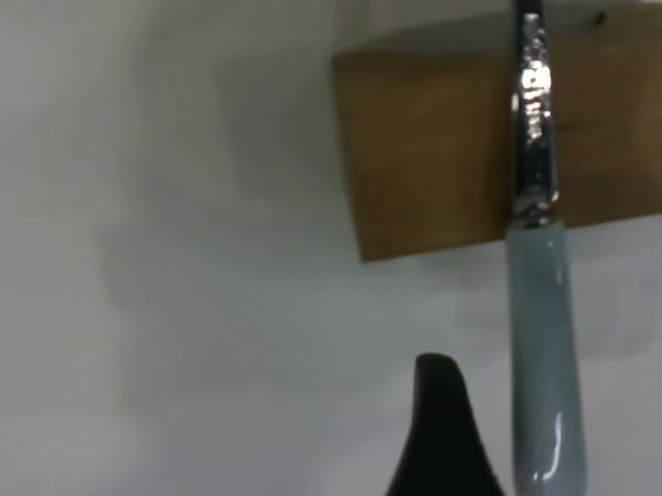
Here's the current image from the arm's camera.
**Question:** how far is it the spot at (x=249, y=249) to the spot at (x=10, y=355)
Report lengths in cm. No need to be exact. Tell me briefly.
**Answer:** The 3D distance between the spot at (x=249, y=249) and the spot at (x=10, y=355) comes to 7 centimeters.

**Question:** Looking at this photo, what's the depth of the spot at (x=107, y=29) in cm? No need to be exact. Tell me briefly.
**Answer:** The distance from the camera to the spot at (x=107, y=29) is 13 centimeters.

**Question:** Depth estimate for the spot at (x=218, y=315), please. Report lengths in cm. No need to be exact. Tell me briefly.
**Answer:** Seen from the camera, the spot at (x=218, y=315) lies at a depth of 16 centimeters.

**Question:** Is the distance from the camera to the spot at (x=554, y=59) greater than the distance to the spot at (x=462, y=283)? Return a boolean.
**Answer:** false

**Question:** Check whether the distance from the camera to the spot at (x=547, y=198) is below 5 centimeters. Return a boolean.
**Answer:** false

